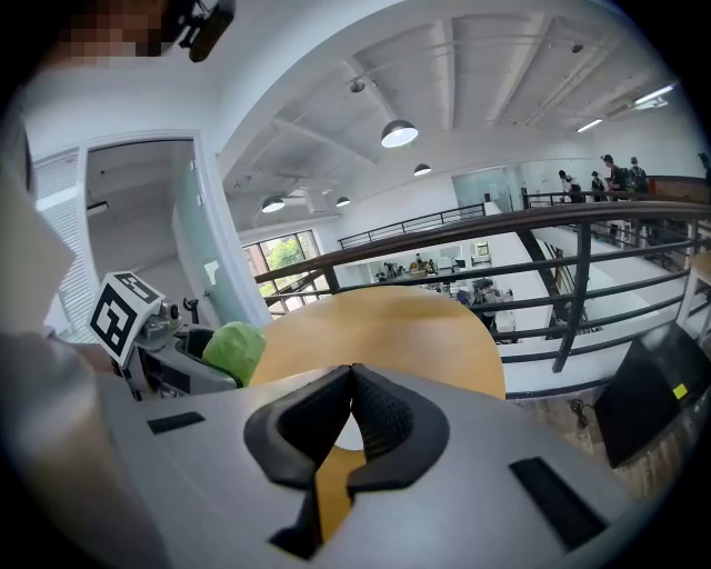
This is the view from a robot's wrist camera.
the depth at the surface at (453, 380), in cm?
roughly 27.4 cm
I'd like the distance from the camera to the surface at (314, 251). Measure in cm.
roughly 679.2 cm
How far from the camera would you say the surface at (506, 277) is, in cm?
roughly 347.3 cm
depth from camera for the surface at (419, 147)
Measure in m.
roughly 4.553 m
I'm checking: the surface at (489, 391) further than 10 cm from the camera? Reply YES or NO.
YES
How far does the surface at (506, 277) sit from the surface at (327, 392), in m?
roughly 5.168 m
